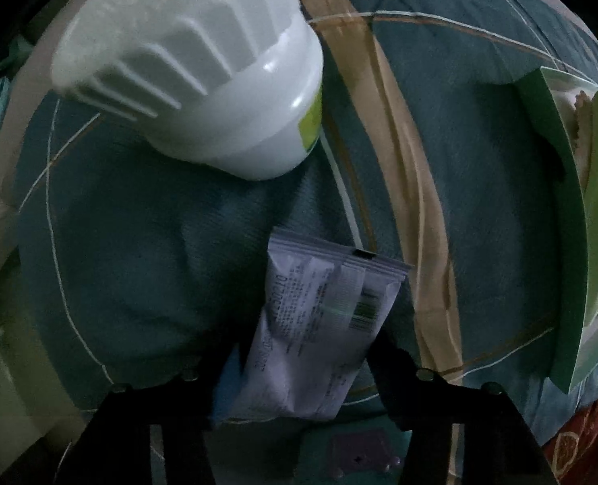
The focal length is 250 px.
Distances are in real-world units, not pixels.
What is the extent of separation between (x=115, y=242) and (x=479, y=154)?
184 millimetres

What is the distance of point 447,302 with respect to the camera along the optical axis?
9.7 centimetres

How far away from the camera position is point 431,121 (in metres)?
0.09

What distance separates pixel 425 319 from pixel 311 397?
0.211 ft

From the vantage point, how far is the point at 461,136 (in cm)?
8.7

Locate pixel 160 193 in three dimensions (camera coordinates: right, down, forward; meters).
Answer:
(-0.065, -0.024, 0.101)

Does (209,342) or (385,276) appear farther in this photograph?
(209,342)

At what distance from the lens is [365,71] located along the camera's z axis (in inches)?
3.47

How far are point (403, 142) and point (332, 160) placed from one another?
0.03m

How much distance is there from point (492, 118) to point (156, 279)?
0.18 meters

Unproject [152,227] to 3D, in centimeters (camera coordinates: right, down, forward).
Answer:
(-7.0, -0.9, 10.3)

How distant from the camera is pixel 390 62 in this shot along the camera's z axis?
0.09 m

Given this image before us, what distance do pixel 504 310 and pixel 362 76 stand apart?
136 millimetres

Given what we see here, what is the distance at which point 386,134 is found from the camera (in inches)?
3.59

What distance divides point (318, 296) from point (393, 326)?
0.137 ft

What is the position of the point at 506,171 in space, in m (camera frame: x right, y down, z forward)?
(0.101, -0.038, 0.086)

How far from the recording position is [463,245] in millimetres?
93

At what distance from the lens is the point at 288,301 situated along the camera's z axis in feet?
0.29

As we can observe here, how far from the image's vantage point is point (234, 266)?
0.10 meters
